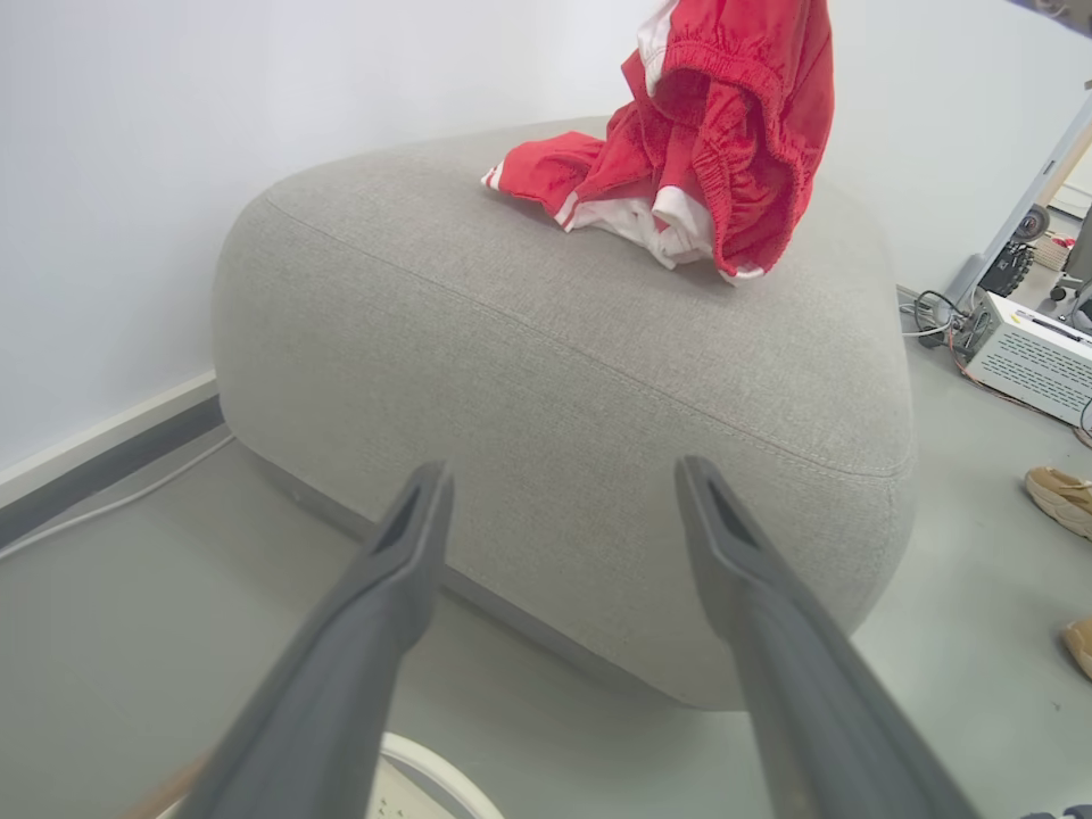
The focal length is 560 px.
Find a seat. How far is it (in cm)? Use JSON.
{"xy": [575, 342], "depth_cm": 34.3}
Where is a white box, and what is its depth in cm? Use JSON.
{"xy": [1041, 371], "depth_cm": 122.4}
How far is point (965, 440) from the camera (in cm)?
107.3
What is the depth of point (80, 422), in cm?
50.1
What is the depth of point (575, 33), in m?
0.91
